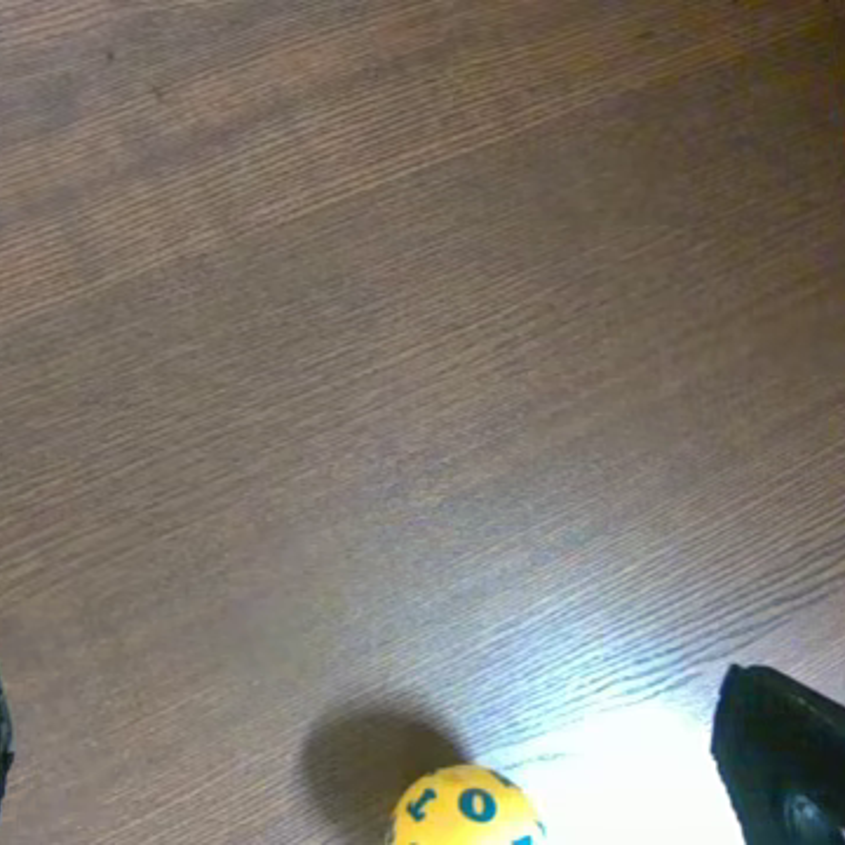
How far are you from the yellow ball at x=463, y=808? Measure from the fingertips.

8.8in.

